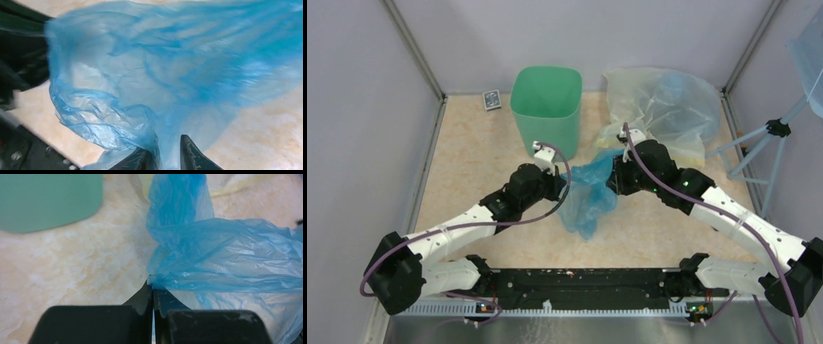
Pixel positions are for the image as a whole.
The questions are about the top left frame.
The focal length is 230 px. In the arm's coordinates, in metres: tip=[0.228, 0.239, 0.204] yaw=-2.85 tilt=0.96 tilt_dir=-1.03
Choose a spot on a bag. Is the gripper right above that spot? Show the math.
Bag: at (171, 78)
Where the gripper would land: (212, 127)
Error right in the picture ≈ -0.053 m
Error up in the picture ≈ 0.068 m
Picture right, in the arm's axes = (cos(yaw), sin(yaw)) = (cos(-2.85), sin(-2.85)) = (-0.958, -0.287)
Picture up, in the arm's axes = (-sin(yaw), cos(yaw)) = (0.287, -0.958)
Move = error right · picture right + error up · picture up = -0.053 · (-0.958, -0.287) + 0.068 · (0.287, -0.958) = (0.070, -0.050) m
Target = tip + move = (0.228, 0.239) + (0.070, -0.050) = (0.298, 0.189) m
Distance to move = √(0.070² + (-0.050)²) = 0.086 m
Lined up (within 0.02 m)? 0.086 ≥ 0.02, so no
